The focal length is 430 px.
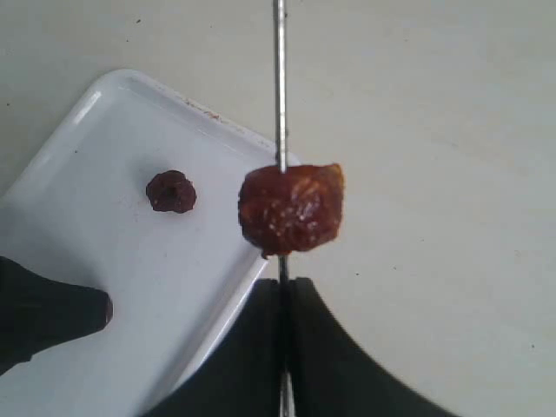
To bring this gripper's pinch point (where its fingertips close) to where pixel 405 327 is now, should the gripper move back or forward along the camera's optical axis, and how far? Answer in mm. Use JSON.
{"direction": "forward", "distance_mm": 104}

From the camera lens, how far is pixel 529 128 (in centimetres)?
24.4

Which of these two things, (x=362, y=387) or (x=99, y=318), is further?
(x=99, y=318)

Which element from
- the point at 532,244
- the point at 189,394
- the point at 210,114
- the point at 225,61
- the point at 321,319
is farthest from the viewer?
the point at 225,61

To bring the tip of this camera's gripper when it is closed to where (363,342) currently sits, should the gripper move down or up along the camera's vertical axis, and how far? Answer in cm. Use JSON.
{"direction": "down", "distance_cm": 4.5}

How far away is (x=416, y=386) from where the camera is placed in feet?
0.701

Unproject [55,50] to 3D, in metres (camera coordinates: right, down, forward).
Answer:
(-0.182, -0.116, 0.356)

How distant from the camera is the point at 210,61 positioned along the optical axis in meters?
0.314

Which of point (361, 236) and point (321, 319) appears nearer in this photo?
point (321, 319)

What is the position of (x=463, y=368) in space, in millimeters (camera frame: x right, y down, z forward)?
(91, 87, 212)

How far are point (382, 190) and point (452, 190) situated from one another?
38mm

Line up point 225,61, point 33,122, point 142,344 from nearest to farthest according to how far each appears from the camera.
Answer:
point 142,344, point 225,61, point 33,122

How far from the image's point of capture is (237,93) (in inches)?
11.74

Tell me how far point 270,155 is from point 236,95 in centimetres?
5.8

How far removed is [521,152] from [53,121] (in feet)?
1.054

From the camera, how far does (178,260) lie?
0.869ft

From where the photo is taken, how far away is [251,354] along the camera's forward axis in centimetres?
8.0

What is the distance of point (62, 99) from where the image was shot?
33.5 cm

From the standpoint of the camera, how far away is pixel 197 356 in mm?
237

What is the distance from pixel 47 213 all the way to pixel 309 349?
27.5 centimetres

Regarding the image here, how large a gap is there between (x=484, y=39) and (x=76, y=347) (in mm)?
313

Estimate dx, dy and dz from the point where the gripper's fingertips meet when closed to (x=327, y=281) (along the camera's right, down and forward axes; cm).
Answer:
(2.7, 1.6, 12.1)

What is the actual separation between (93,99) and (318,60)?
167 mm

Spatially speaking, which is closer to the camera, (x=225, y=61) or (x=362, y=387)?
(x=362, y=387)

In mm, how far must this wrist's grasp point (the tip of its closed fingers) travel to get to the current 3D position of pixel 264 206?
37

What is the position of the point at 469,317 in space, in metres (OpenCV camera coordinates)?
(0.098, 0.064, 0.219)

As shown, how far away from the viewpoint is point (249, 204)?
0.333 ft
